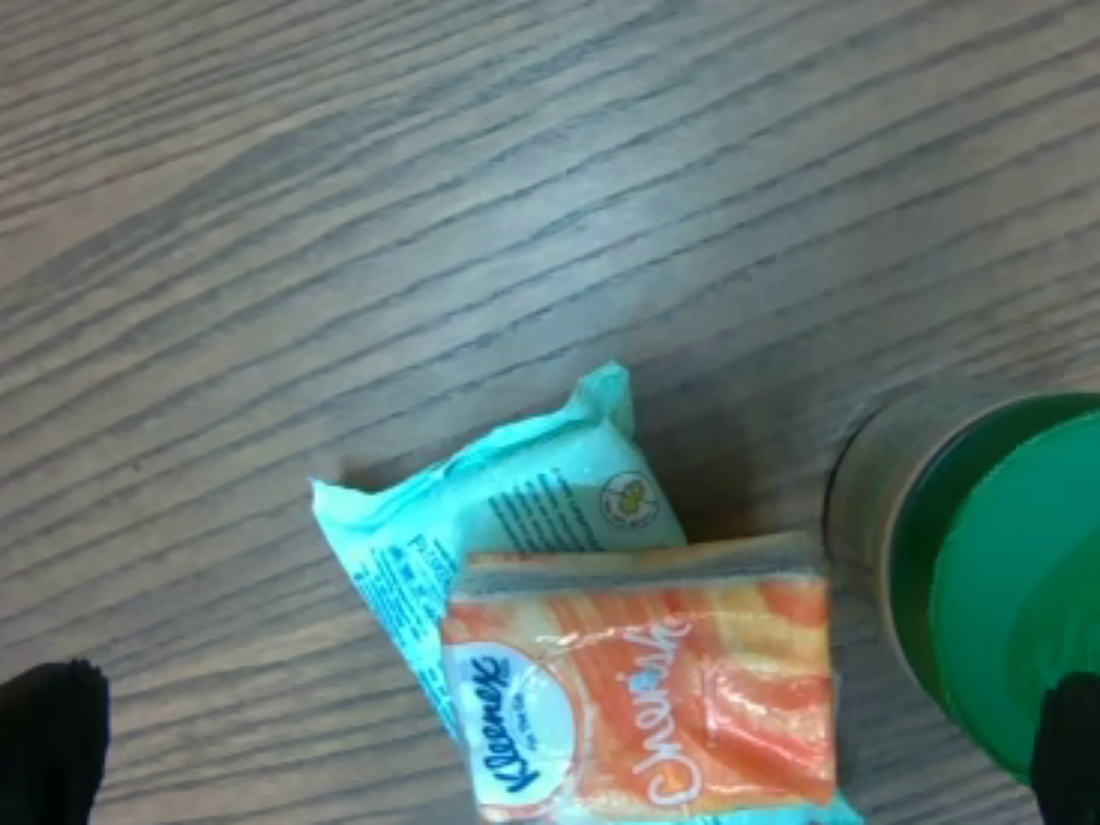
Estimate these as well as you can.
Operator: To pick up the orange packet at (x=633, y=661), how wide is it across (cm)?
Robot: 7.3 cm
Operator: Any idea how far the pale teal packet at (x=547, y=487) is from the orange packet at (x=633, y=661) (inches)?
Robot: 1.6 in
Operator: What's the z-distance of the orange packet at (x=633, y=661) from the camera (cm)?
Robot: 18.7 cm
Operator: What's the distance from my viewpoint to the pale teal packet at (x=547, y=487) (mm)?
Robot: 208 mm
